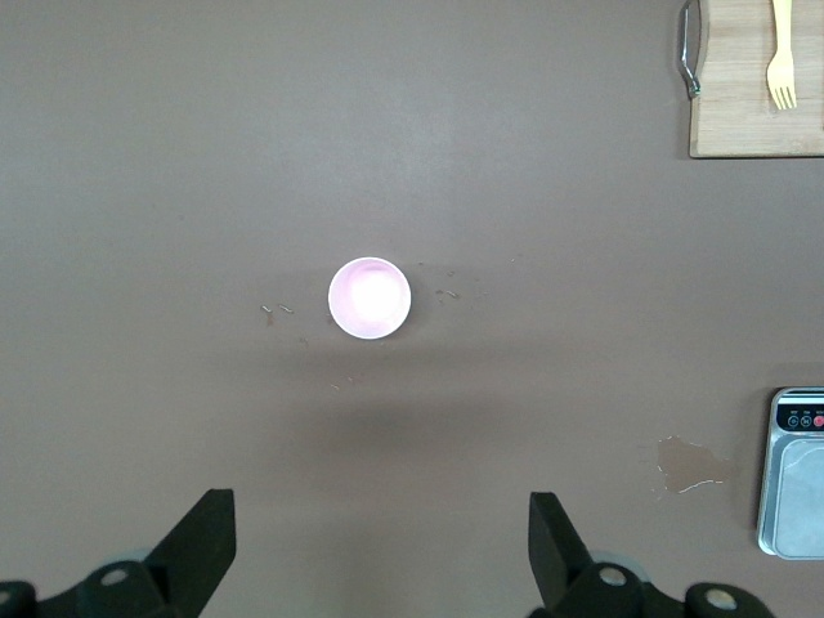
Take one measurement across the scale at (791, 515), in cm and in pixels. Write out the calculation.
Real span: about 19.8 cm
Edges: (791, 388), (791, 559)
Span in pixels = 559 - 388 = 171 px
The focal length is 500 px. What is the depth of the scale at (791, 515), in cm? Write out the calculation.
Distance = focal length * real span / span in pixels = 500 * 19.8 / 171 = 57.9 cm
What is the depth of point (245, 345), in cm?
55.1
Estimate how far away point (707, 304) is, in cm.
55.3
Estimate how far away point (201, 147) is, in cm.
51.6
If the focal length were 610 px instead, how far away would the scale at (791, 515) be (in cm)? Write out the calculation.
Distance = focal length * real span / span in pixels = 610 * 19.8 / 171 = 70.6 cm
